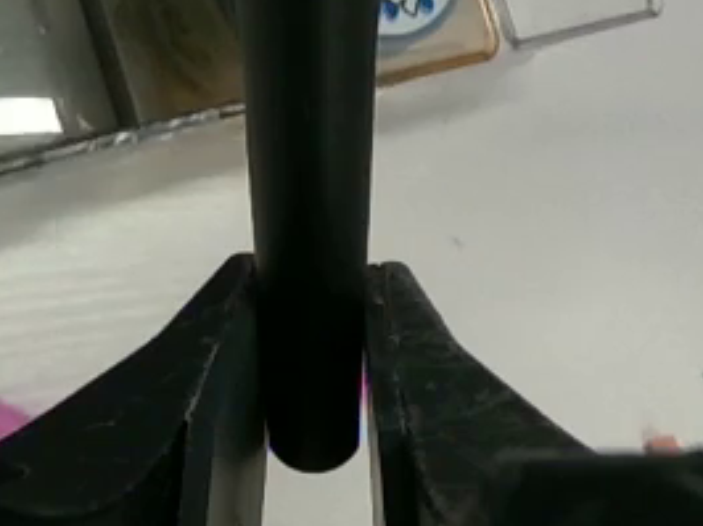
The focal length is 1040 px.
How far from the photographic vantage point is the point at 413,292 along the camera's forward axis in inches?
5.07

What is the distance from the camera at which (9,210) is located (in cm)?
27.4

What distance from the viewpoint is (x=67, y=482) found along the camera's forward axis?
2.93 inches

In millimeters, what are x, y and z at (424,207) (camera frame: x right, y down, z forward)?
(25, -20, 356)

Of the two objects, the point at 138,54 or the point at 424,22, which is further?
the point at 138,54

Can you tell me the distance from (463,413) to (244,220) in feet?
0.754

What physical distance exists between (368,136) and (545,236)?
0.282 meters

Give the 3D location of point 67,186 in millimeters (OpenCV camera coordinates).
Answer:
(-78, -21, 284)

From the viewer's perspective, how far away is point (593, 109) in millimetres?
413

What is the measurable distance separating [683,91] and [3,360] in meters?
0.313

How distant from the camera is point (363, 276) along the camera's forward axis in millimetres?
126

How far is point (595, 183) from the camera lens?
408 mm

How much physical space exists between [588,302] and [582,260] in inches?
0.64

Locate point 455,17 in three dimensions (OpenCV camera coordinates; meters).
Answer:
(0.029, -0.069, 0.285)

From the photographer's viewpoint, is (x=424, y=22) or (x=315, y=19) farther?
(x=424, y=22)

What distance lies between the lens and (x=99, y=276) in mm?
287

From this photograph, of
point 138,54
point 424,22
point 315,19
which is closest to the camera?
point 315,19

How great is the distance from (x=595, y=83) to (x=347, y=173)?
323mm

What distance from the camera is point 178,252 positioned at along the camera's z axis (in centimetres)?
30.1

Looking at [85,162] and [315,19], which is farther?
[85,162]

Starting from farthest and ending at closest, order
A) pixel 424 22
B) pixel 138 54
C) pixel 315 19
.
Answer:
pixel 138 54
pixel 424 22
pixel 315 19

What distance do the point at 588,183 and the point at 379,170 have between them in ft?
0.337

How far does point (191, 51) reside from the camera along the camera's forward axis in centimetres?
27.0
